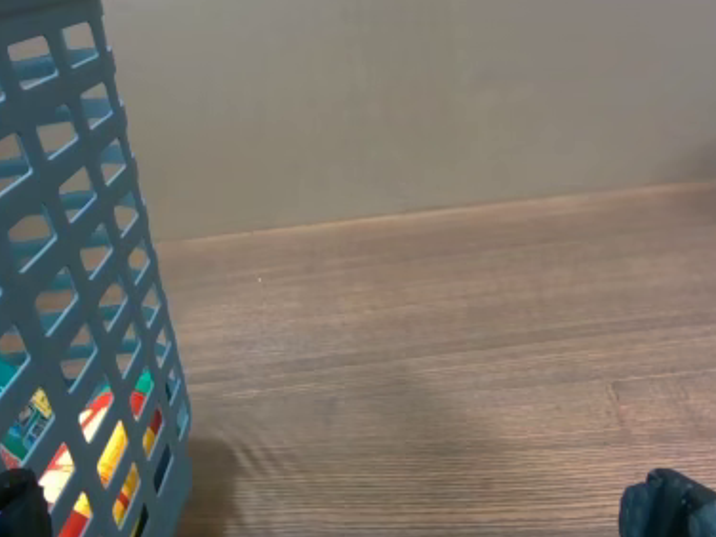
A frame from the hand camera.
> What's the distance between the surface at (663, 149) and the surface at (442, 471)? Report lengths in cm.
Around 40.8 centimeters.
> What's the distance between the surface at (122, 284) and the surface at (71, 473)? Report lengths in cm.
Around 8.5 centimeters.
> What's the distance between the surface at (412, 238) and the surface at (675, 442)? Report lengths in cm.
Around 31.0 centimeters.
